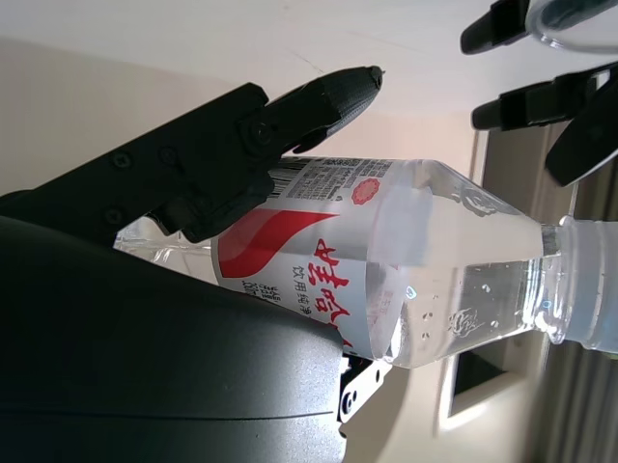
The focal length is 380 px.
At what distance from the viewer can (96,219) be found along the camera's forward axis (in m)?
0.071
